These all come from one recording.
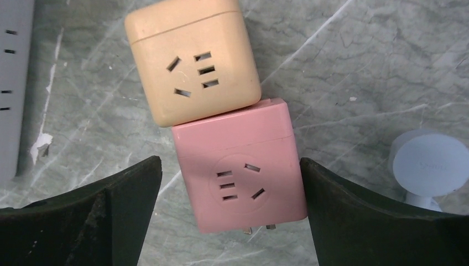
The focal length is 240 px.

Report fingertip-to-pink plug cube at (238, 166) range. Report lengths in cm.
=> 3.1 cm
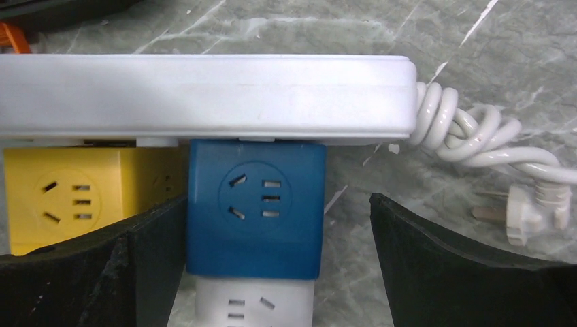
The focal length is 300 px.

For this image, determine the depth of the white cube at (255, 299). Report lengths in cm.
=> 12.6 cm
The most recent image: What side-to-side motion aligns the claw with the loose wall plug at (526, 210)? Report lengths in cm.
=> right 11.9 cm
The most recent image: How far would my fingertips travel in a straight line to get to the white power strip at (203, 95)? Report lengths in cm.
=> 6.5 cm
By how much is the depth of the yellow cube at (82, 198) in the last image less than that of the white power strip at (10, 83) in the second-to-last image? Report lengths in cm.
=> 4.6 cm
